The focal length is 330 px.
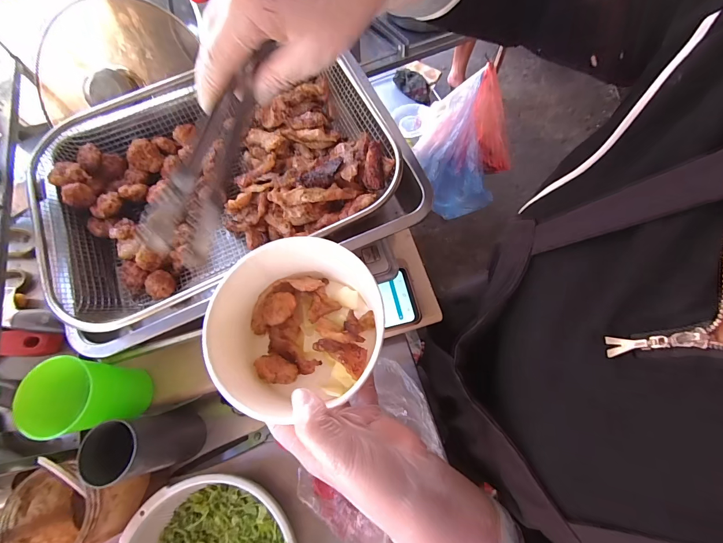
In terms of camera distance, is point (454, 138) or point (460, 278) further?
point (460, 278)

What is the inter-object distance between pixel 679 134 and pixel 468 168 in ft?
2.99

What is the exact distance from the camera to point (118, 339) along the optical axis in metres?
0.32

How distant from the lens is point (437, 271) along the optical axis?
139.1 cm

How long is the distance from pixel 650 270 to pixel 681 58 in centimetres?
10.9

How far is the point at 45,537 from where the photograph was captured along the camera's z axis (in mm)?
347

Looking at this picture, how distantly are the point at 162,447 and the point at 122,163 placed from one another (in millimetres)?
343

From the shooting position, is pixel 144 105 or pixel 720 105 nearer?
pixel 720 105

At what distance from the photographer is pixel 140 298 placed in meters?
0.37

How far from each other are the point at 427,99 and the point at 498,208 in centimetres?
72.8

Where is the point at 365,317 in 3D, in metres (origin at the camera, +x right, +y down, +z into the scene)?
(0.003, 0.042, 0.302)

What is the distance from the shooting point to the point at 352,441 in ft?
0.69

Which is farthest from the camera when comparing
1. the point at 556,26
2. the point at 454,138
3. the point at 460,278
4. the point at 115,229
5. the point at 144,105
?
the point at 460,278

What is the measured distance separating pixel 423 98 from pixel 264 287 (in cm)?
125.6

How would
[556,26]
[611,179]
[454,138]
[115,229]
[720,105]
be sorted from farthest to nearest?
1. [454,138]
2. [115,229]
3. [556,26]
4. [611,179]
5. [720,105]

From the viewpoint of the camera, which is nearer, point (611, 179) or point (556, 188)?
point (611, 179)

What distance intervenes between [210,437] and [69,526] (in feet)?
0.52

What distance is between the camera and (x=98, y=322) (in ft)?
1.01

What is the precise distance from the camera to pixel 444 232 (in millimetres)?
1447

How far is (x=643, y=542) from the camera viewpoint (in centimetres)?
15.0

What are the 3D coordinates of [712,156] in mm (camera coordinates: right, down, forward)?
(156, -51, 148)

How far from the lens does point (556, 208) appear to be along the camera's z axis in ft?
0.76

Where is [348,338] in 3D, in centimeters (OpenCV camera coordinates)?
(-1.1, 5.6, 27.9)
